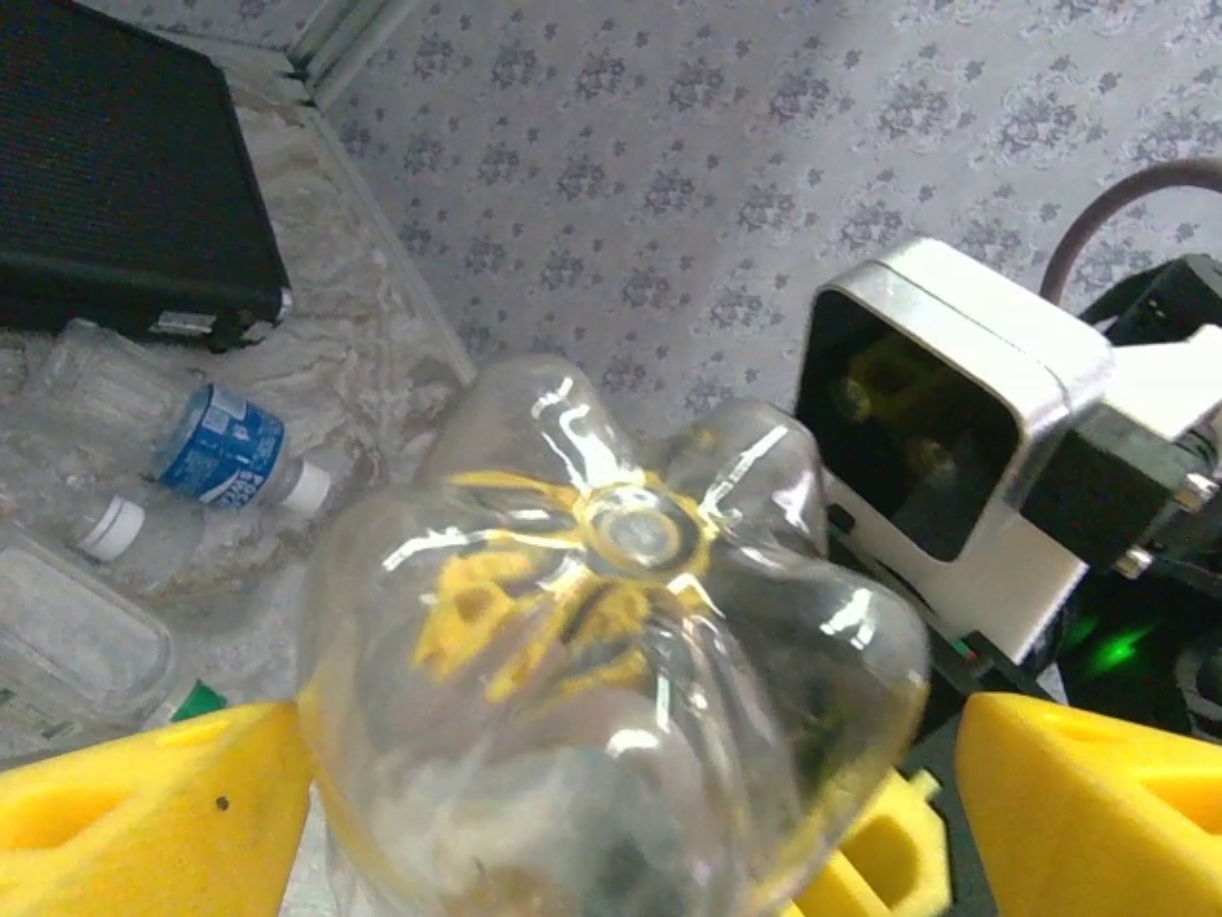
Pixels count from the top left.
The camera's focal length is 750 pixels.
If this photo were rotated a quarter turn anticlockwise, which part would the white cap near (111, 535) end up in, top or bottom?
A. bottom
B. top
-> A
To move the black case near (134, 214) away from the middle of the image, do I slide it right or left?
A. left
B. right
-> A
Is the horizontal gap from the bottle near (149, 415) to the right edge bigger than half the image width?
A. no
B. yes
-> B
